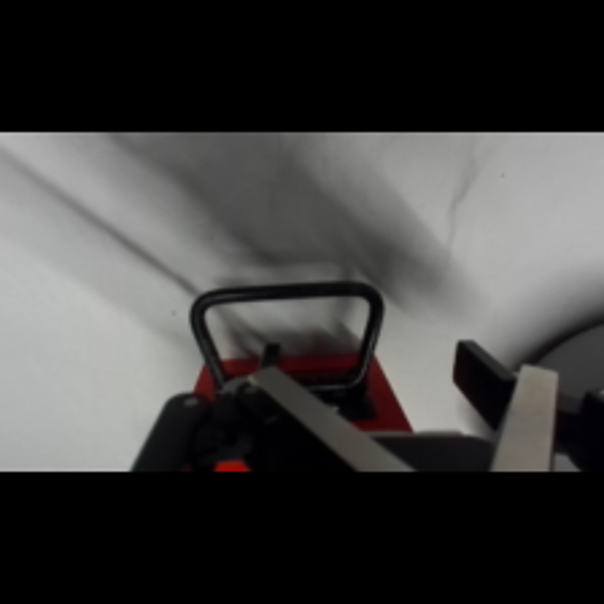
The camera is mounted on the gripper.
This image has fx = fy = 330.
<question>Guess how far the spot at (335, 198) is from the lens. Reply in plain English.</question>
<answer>Around 178mm.</answer>
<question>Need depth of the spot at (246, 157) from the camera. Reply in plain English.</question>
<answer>About 166mm.</answer>
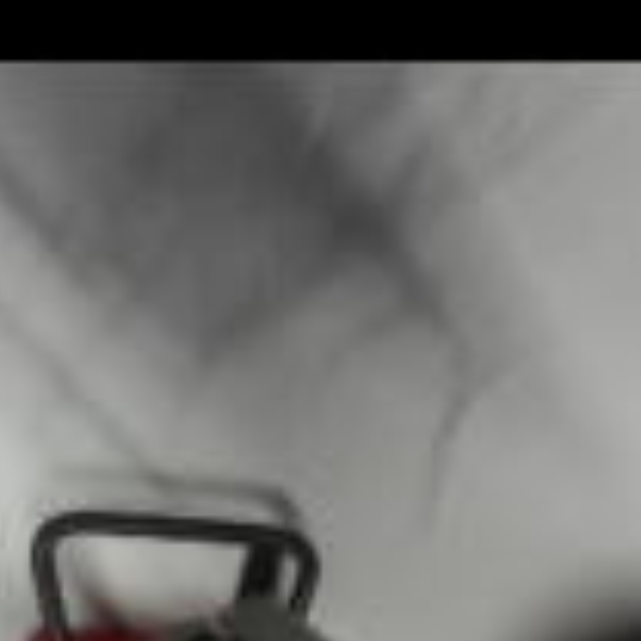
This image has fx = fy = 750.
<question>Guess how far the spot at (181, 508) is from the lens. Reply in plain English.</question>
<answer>Around 292mm.</answer>
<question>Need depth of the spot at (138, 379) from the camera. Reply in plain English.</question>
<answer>About 284mm.</answer>
